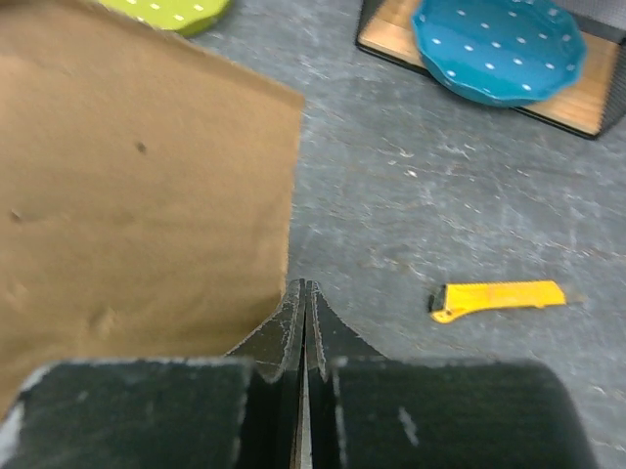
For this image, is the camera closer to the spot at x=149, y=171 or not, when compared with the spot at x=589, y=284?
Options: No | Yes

Yes

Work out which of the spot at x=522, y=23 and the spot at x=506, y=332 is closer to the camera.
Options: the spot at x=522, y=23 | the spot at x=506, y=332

the spot at x=506, y=332

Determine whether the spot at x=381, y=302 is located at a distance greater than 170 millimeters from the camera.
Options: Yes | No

Yes

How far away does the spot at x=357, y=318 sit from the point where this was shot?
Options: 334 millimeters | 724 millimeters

334 millimeters

